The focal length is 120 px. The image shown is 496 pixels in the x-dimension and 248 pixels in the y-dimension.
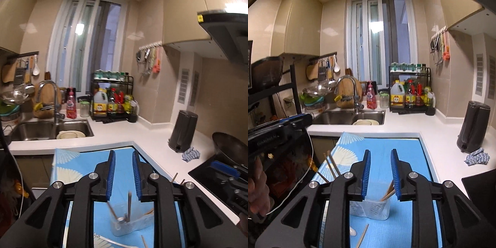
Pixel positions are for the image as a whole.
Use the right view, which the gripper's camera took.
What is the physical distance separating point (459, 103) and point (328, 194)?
892 millimetres

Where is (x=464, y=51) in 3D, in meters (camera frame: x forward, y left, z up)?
(0.491, -0.615, 0.499)

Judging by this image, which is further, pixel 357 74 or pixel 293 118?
pixel 357 74

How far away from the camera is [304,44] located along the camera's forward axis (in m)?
0.797

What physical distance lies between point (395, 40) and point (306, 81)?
112.9cm

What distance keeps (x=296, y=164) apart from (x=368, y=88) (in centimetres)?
94.6

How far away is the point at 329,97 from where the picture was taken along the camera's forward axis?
4.075ft

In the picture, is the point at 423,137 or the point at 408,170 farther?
the point at 423,137

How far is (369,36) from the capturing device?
1049 millimetres

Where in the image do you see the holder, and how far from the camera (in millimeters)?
[372,208], 254 millimeters

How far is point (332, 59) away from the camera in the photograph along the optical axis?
109.9 cm

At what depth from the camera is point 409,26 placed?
0.889 meters

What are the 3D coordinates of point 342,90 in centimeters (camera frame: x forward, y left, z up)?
(105.1, 27.6, 31.7)

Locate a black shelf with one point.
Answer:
(265, 91)

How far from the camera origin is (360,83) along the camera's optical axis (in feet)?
3.806

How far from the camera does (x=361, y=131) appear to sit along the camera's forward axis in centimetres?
73.6

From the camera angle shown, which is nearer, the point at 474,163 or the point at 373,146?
the point at 474,163

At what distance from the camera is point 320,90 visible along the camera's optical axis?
3.527 feet

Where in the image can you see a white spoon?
(352, 231)

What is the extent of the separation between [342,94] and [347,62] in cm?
42.9
